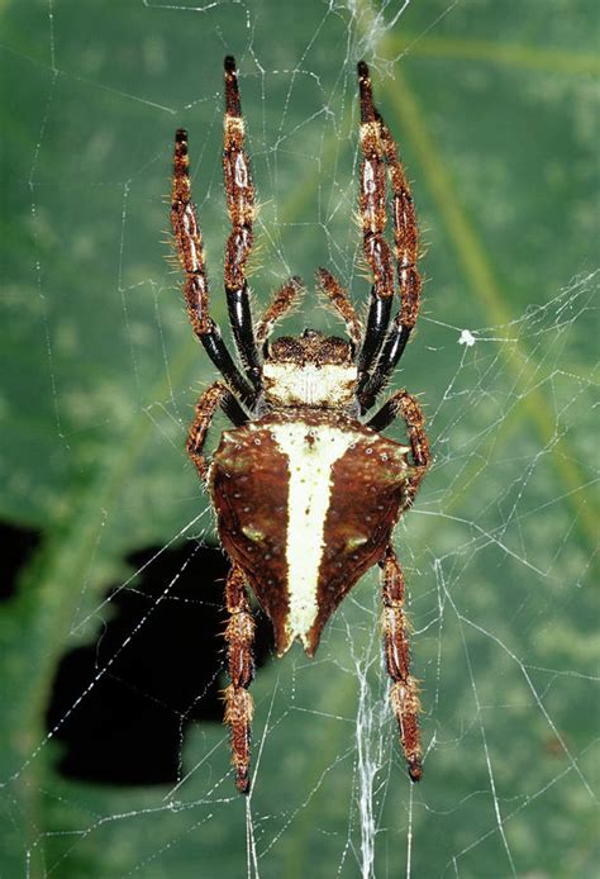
The length of the orb weaver spider at x=308, y=427 is about 40 millimeters.
For the orb weaver spider at x=308, y=427, the width is 12 millimeters.
